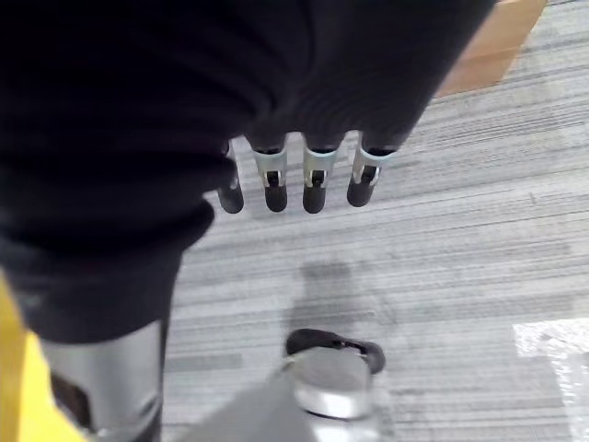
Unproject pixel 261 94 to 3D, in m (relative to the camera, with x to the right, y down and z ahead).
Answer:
(-0.005, -0.037, 0.076)

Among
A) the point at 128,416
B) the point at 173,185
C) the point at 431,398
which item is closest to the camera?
the point at 173,185

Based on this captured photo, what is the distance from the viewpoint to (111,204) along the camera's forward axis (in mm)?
52

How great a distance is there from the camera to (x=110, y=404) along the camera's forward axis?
77mm

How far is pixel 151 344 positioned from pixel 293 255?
53.6 centimetres

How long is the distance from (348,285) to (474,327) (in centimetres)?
23.4

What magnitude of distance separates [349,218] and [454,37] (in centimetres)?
54.2

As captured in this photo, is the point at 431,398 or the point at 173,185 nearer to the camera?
the point at 173,185

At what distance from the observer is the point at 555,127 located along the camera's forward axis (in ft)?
1.793

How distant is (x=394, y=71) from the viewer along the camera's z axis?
7.7 cm

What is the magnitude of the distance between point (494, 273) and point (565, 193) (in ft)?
0.643

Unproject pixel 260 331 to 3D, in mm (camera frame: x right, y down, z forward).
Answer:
(-38, 199, 592)

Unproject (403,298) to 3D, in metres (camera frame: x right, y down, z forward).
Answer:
(0.238, 0.123, 0.555)

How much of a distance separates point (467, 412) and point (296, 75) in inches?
25.66

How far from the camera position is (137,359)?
7.6cm

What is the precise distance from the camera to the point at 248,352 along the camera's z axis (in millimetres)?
588

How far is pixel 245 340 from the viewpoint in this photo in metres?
0.595

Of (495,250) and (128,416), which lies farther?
(495,250)

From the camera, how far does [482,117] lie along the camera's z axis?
1.891 ft

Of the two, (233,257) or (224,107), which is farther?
(233,257)

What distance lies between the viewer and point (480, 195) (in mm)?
556

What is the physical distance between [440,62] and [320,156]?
79 millimetres

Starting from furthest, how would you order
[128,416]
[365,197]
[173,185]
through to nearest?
[365,197] → [128,416] → [173,185]
